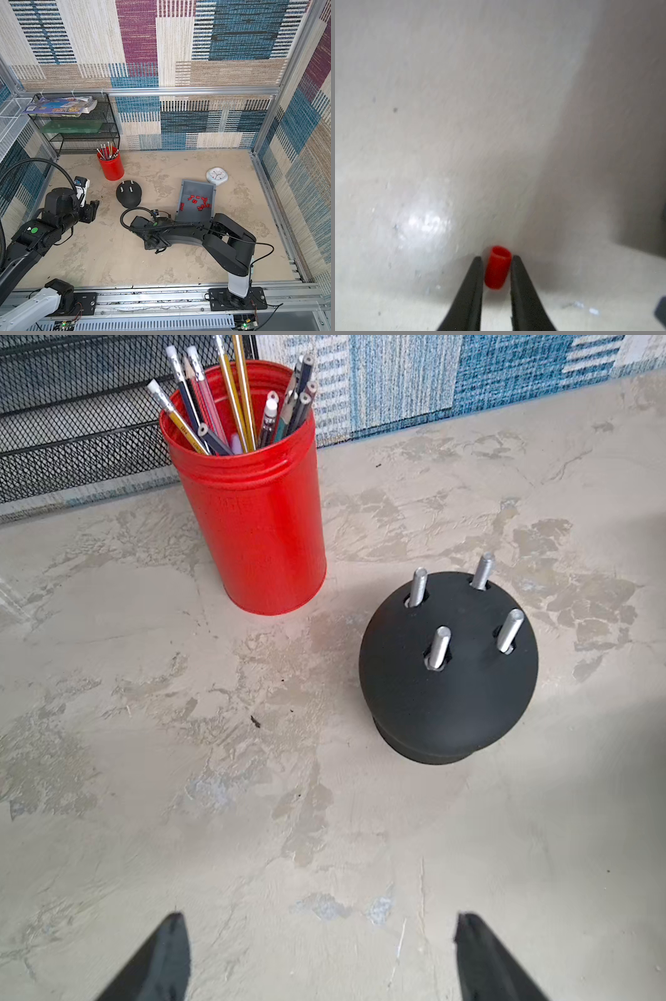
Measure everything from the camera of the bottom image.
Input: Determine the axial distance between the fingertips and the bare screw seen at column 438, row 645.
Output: 150 mm
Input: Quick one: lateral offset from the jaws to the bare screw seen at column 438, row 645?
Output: 60 mm to the right
